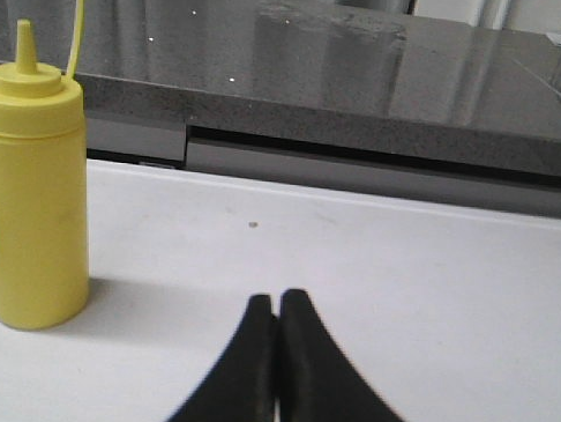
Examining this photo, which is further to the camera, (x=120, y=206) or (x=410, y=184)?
(x=410, y=184)

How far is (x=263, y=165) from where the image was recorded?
24.26 inches

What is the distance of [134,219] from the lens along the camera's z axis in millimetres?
519

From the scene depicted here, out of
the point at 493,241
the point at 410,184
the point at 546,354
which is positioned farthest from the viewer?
the point at 410,184

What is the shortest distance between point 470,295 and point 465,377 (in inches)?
3.89

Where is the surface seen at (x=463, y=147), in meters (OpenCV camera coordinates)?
(0.187, -0.065, 0.581)

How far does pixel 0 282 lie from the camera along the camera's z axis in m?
0.36

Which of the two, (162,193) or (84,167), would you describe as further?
(162,193)

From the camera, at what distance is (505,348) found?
43.8cm

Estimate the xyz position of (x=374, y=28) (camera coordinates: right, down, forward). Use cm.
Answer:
(15.8, -30.7, 94.4)

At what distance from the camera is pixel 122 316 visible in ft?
1.34

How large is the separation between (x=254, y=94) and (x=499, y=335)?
314mm

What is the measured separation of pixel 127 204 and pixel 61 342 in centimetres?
18.4

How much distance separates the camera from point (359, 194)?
61.7cm

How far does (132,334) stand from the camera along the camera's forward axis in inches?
15.58

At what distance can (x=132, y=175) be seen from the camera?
0.59 metres

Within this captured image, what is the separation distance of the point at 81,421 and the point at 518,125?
49.8 cm

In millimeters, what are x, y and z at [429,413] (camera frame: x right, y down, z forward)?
(96, 129, 374)

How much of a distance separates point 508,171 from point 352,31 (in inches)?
15.17

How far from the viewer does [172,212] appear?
1.764ft

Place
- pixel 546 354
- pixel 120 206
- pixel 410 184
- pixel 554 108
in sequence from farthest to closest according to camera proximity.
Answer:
1. pixel 554 108
2. pixel 410 184
3. pixel 120 206
4. pixel 546 354

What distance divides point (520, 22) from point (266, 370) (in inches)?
46.63
